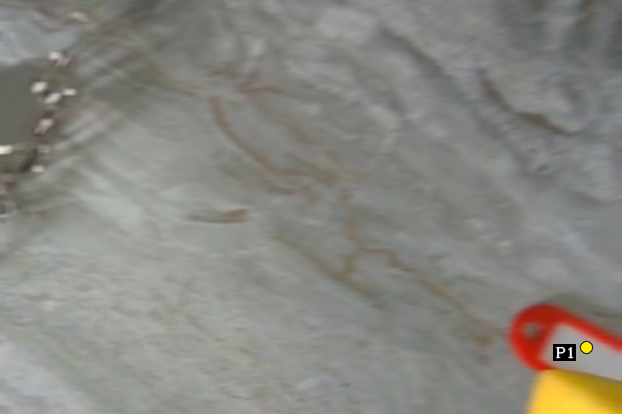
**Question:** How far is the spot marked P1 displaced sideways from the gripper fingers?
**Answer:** 11.7 cm to the right.

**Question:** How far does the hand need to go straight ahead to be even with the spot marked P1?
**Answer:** 8.2 cm.

